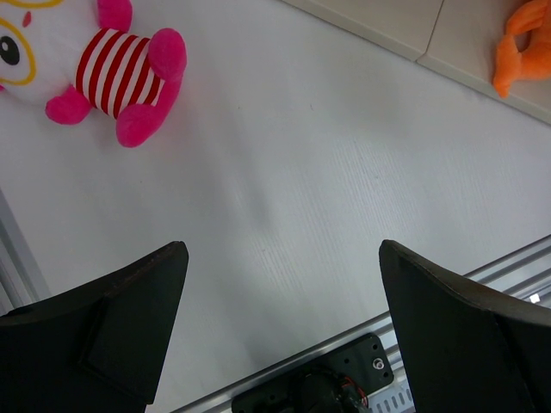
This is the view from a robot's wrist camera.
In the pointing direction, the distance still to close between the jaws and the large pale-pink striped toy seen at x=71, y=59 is 210 millimeters.
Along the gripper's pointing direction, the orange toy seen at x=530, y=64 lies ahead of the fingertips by 295 millimeters.
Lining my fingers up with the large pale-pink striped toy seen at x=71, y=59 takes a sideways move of 190 millimeters left.
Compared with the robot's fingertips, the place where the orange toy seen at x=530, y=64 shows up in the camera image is higher.
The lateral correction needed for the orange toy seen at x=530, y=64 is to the right.
